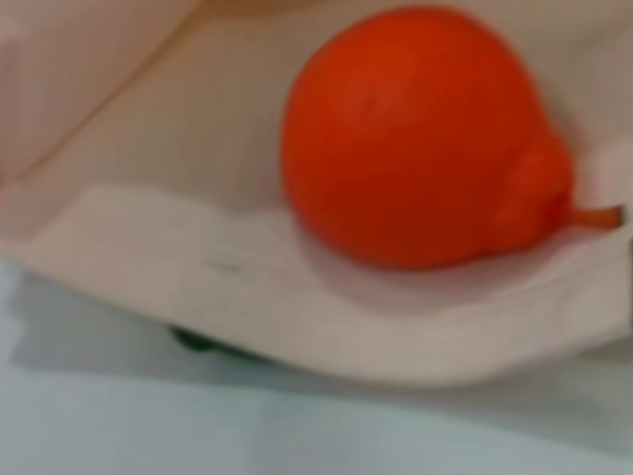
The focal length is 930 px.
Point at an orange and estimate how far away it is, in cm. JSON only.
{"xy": [423, 141], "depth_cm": 26.4}
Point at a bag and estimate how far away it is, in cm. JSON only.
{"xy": [71, 31], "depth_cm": 32.5}
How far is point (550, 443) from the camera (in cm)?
25.8
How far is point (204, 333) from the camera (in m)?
0.288
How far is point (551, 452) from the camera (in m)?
0.256
